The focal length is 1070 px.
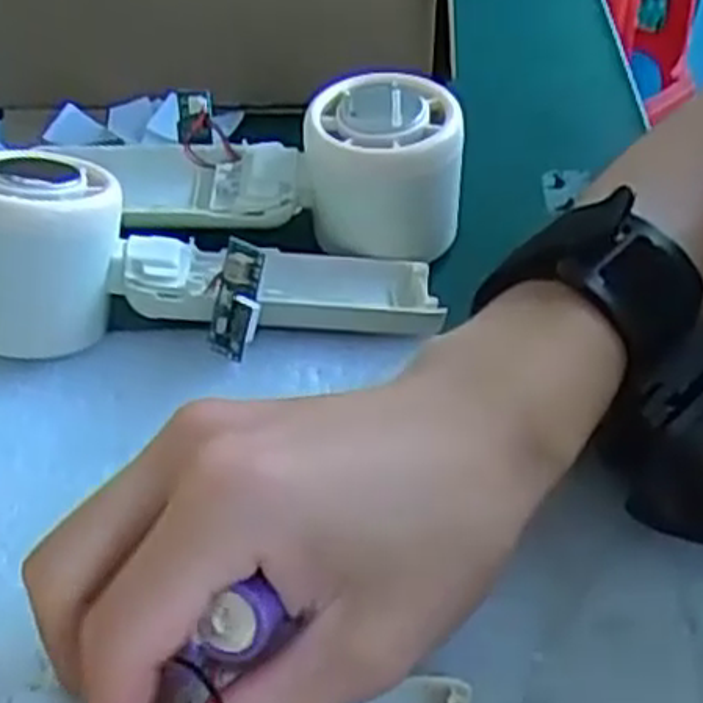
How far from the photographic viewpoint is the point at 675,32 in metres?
1.669

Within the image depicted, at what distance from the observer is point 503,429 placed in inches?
10.20

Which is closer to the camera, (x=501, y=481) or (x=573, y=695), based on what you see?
(x=501, y=481)

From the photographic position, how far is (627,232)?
0.303m

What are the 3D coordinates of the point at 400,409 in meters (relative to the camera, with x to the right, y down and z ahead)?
(0.011, 0.013, 0.249)

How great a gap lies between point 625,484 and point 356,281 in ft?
0.423

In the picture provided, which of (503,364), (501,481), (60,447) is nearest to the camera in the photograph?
(501,481)

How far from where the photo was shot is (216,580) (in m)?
0.219

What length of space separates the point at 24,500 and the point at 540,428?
6.01 inches

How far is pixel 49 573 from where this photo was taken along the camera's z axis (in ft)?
0.765

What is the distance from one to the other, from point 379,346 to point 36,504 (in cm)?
12.1

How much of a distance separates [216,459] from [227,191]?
0.641 ft

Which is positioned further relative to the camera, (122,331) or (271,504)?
(122,331)

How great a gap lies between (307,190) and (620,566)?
173 mm

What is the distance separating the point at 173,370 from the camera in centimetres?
34.4

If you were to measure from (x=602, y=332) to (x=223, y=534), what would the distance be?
0.405 ft

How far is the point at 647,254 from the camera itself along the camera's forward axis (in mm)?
305

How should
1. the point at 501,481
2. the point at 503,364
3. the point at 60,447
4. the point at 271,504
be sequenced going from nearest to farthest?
the point at 271,504 → the point at 501,481 → the point at 503,364 → the point at 60,447

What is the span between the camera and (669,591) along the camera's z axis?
29.8 centimetres

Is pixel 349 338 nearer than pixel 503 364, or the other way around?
pixel 503 364

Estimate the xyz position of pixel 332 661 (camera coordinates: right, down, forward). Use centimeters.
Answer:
(-0.4, 6.6, 22.9)

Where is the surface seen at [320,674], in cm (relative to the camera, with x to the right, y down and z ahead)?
(-0.7, 6.8, 22.8)

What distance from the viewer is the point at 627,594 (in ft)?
0.974
